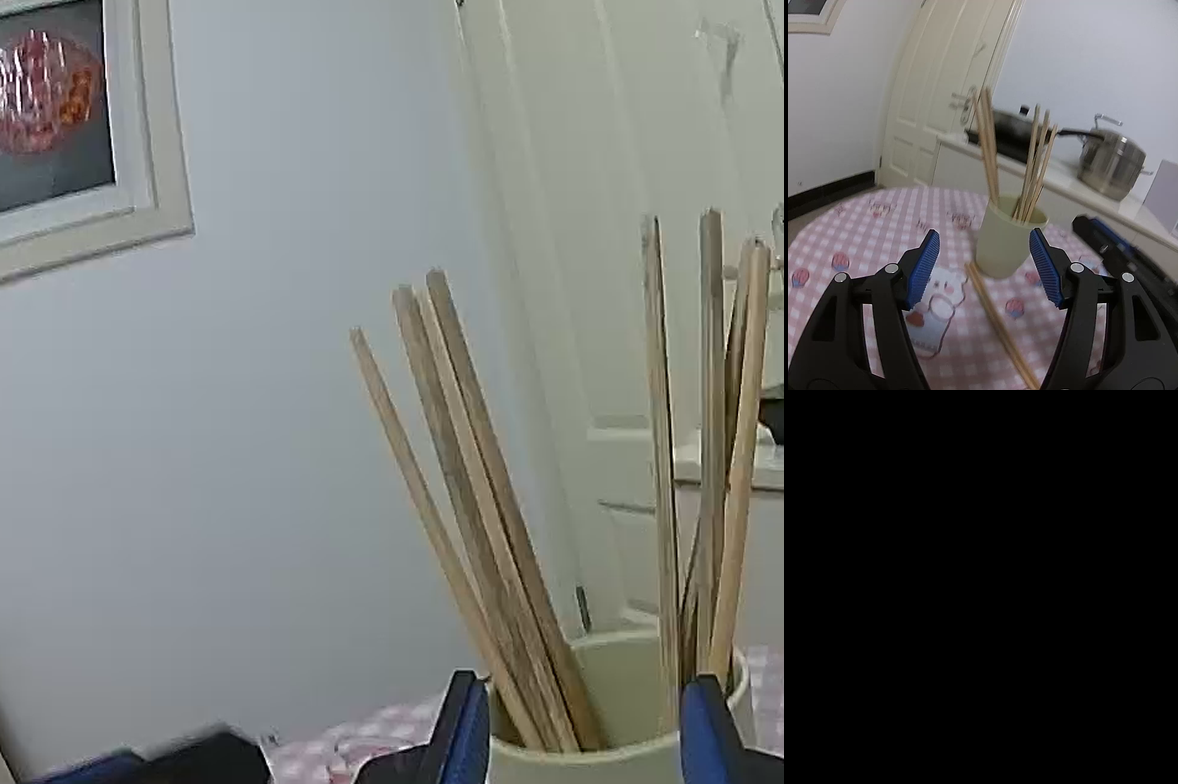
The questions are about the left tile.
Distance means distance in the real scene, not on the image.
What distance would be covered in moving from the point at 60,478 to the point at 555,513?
1.108 metres

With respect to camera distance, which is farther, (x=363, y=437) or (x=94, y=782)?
(x=363, y=437)

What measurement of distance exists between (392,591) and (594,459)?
1.733 ft

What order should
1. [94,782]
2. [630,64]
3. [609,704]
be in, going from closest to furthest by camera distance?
[94,782] → [609,704] → [630,64]

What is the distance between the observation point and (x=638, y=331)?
4.481 ft

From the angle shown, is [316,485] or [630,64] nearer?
[630,64]

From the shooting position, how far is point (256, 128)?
63.40 inches

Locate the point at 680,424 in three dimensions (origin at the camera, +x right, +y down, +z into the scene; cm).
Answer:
(51.5, 5.5, 131.2)

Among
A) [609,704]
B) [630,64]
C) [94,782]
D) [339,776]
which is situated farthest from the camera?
[630,64]

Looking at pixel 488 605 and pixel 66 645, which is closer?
pixel 488 605

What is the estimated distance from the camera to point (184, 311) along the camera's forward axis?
1550 mm

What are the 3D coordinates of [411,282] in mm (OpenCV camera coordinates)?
(39, -244, 1701)

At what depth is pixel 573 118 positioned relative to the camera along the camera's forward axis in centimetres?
140.2

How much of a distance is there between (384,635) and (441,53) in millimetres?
1363

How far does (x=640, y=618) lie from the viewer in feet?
5.056

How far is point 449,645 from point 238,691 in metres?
0.500

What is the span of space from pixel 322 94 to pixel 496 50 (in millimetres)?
394

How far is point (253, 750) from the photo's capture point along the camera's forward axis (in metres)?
0.133

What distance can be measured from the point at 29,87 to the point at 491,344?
1259mm

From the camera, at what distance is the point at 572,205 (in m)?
1.461

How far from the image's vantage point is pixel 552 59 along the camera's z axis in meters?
1.426

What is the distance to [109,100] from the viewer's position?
1.573m

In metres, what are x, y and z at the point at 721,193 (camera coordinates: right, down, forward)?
(0.497, -0.326, 1.103)
